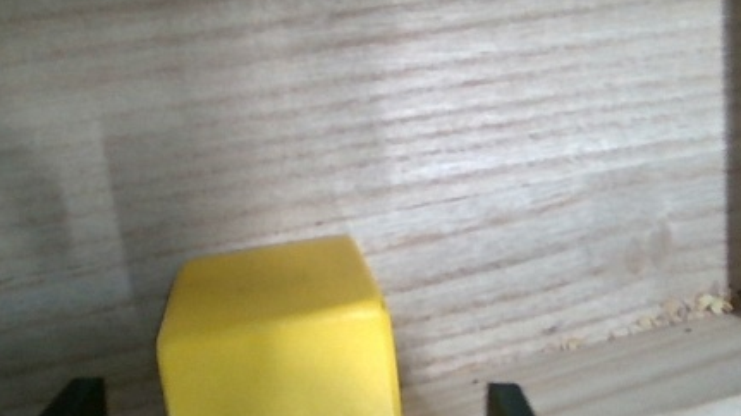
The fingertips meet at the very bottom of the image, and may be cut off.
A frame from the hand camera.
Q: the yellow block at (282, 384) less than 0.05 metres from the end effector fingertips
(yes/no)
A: Yes.
